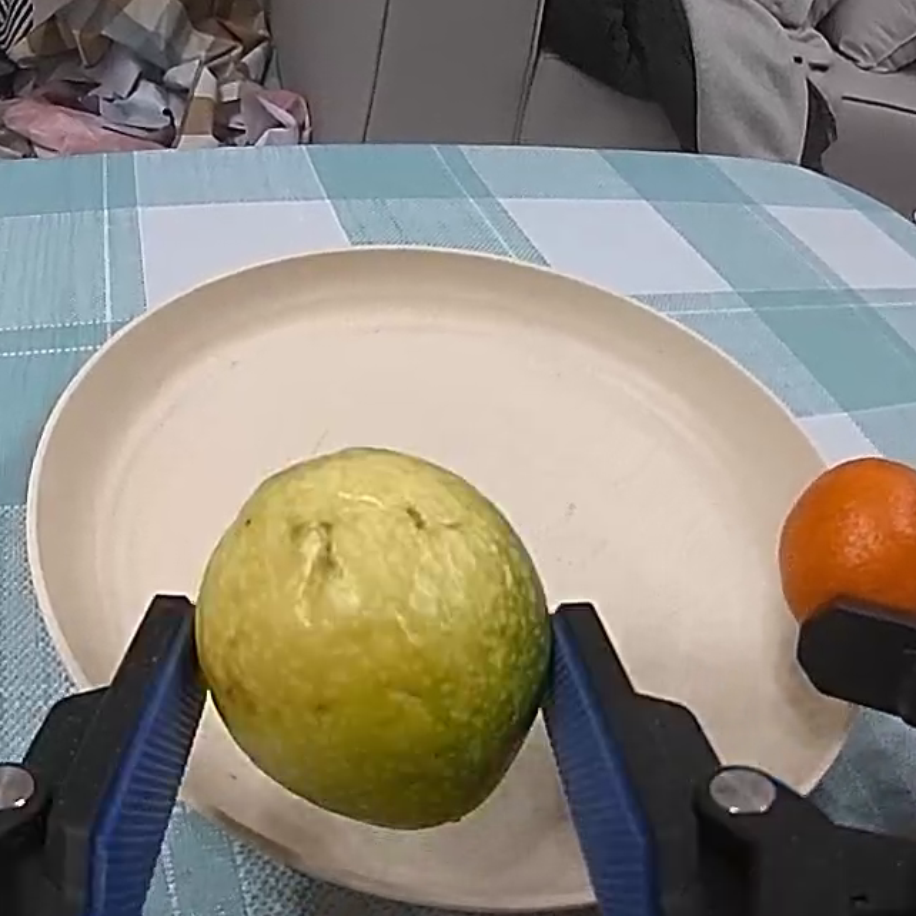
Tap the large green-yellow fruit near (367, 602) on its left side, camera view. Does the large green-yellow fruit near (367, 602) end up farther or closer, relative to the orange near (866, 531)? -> closer
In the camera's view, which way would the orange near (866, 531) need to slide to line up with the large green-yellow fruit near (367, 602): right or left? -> left
